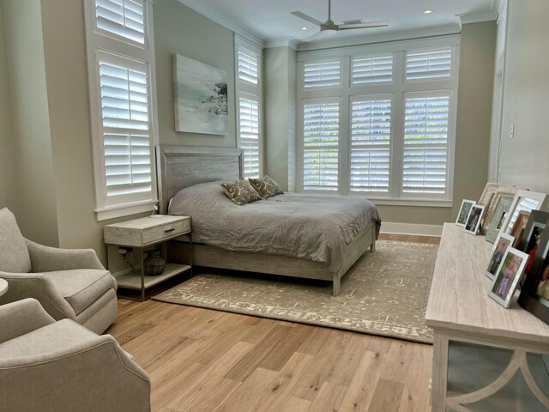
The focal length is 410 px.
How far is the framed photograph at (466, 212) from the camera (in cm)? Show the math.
Opposite edges: (469, 199), (460, 225)
True span ≈ 20.3 cm
Apparent span = sqrt((469 - 460)^2 + (225 - 199)^2) = 28 px
Depth = focal length * true span / apparent span = 410 * 20.3 / 28 = 297.2 cm
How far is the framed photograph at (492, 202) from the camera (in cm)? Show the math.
Opposite edges: (504, 183), (482, 232)
True span ≈ 33.6 cm
Apparent span = sqrt((504 - 482)^2 + (232 - 183)^2) = 54 px
Depth = focal length * true span / apparent span = 410 * 33.6 / 54 = 255.1 cm
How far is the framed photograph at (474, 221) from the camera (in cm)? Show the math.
Opposite edges: (480, 204), (469, 233)
True span ≈ 20.2 cm
Apparent span = sqrt((480 - 469)^2 + (233 - 204)^2) = 31 px
Depth = focal length * true span / apparent span = 410 * 20.2 / 31 = 267.2 cm
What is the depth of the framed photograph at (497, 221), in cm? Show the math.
Opposite edges: (508, 193), (489, 241)
True span ≈ 29.7 cm
Apparent span = sqrt((508 - 489)^2 + (241 - 193)^2) = 52 px
Depth = focal length * true span / apparent span = 410 * 29.7 / 52 = 234.2 cm
